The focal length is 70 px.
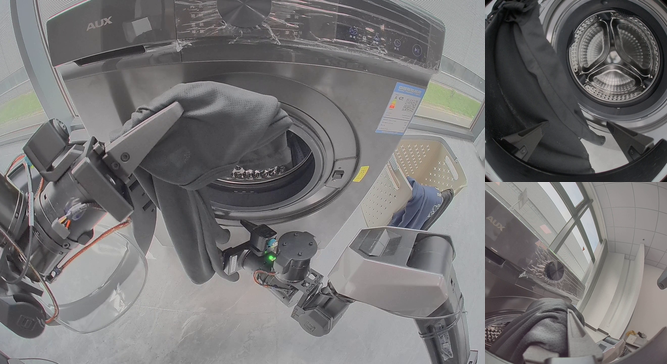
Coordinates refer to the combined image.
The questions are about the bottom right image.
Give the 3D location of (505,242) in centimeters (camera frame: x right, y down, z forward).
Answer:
(-12.8, -5.8, 9.1)

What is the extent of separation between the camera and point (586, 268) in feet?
7.108

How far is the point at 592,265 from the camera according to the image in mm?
2201

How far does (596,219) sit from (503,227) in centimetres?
239.5

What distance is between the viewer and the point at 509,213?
82 mm

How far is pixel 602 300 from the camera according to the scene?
7.190 feet

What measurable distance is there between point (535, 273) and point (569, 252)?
125.3 cm

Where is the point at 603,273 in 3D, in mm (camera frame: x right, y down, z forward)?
(949, 12, 2552)

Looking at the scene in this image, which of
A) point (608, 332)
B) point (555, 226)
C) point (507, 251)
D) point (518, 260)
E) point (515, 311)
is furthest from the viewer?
point (608, 332)

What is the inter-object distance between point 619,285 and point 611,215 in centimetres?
208.8

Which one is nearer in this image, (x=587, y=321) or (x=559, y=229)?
(x=559, y=229)

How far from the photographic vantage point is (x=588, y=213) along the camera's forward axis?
148.9 centimetres

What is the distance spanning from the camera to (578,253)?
163.0 cm

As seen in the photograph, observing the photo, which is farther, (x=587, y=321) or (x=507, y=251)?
(x=587, y=321)

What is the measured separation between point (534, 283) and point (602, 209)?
2.280 meters

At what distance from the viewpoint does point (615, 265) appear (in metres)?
2.530

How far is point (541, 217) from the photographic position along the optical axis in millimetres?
791
